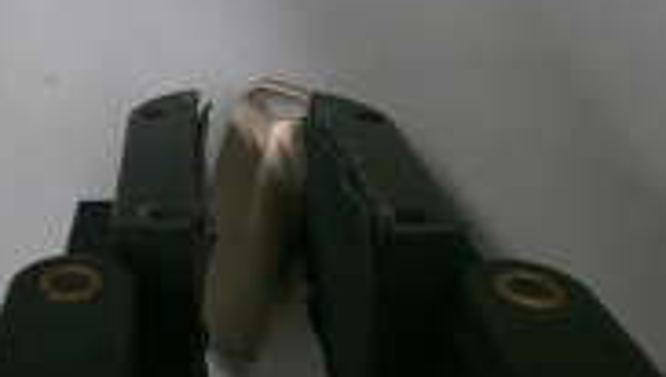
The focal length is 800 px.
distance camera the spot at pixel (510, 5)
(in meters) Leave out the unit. 0.126
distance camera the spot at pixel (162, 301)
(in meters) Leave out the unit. 0.072
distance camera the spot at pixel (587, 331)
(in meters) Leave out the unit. 0.067
